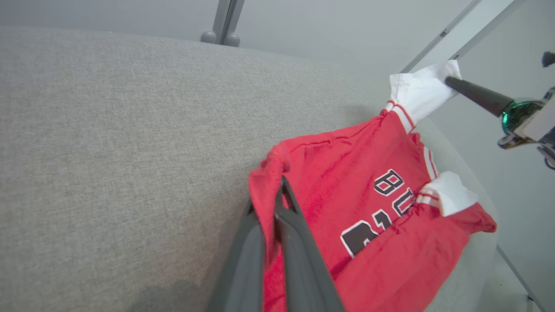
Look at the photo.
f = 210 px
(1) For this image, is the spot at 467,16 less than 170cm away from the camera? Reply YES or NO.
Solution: YES
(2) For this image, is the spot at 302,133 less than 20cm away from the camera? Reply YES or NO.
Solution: NO
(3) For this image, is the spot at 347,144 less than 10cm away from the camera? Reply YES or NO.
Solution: NO
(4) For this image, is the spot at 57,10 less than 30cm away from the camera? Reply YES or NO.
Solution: NO
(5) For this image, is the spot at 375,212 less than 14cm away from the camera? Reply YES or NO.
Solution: NO
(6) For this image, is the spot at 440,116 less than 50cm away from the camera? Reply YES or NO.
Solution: NO
